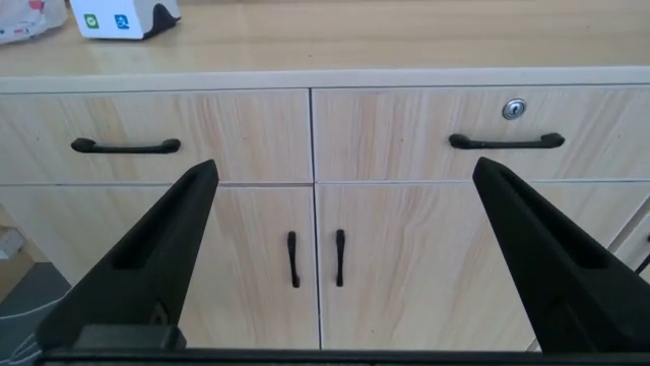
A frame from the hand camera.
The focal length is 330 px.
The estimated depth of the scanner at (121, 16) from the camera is 0.45 m.
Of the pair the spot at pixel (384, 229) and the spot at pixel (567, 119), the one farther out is the spot at pixel (384, 229).
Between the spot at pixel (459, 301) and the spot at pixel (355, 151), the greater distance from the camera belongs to the spot at pixel (459, 301).
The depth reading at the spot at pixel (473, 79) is 0.37 m.
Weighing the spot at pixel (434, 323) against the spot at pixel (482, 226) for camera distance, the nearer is the spot at pixel (482, 226).
